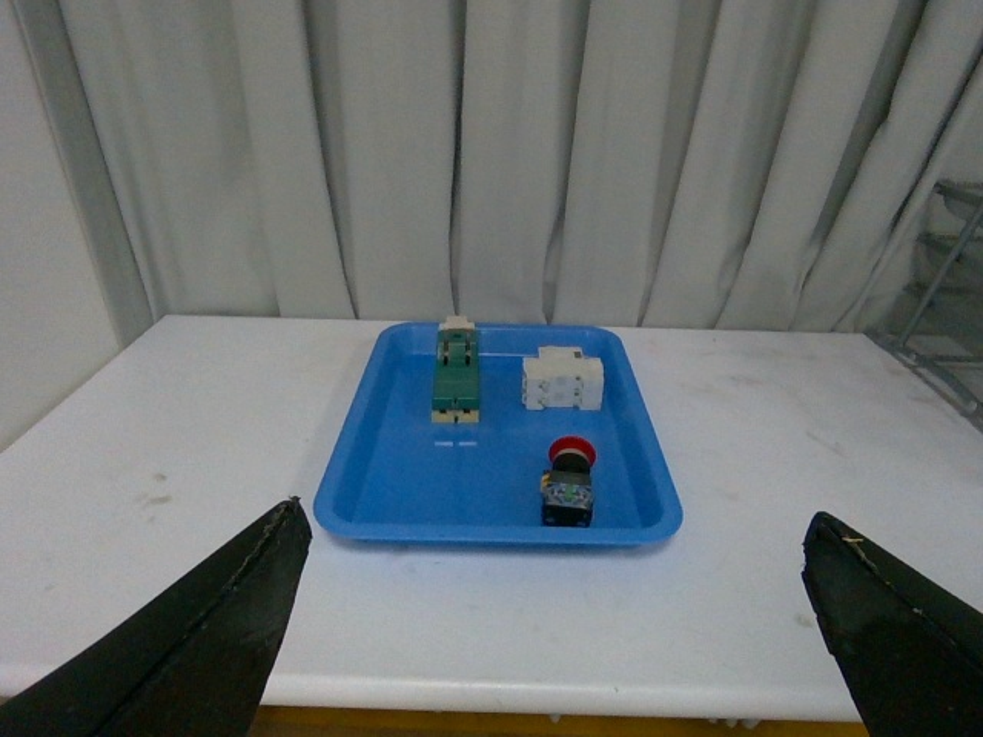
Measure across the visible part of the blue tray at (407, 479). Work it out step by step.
Real size ≈ 26.0 cm
Edges: (343, 431), (656, 438)
Size in pixels = √((656 - 343)² + (438 - 431)²) = 313 px
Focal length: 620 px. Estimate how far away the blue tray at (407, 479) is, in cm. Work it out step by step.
Distance = focal length · real size / size in pixels = 620 · 26.0 / 313 = 51.5 cm
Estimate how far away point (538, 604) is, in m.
0.40
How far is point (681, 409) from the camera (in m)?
0.61
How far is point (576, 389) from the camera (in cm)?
58.8
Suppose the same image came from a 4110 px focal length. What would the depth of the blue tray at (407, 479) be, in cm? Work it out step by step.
Distance = focal length · real size / size in pixels = 4110 · 26.0 / 313 = 341.4 cm
